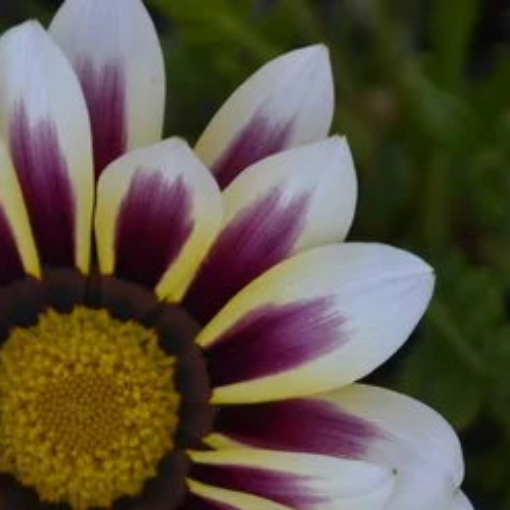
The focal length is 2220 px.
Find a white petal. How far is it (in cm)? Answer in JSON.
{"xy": [358, 439], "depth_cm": 19.8}
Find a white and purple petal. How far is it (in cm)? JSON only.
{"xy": [46, 140], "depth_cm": 19.5}
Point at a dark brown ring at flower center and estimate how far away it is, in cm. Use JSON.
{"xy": [64, 303], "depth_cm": 21.0}
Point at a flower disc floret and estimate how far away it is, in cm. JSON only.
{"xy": [81, 408], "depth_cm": 20.7}
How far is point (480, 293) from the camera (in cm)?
22.8
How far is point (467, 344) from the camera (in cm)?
22.7
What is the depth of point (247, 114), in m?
0.20
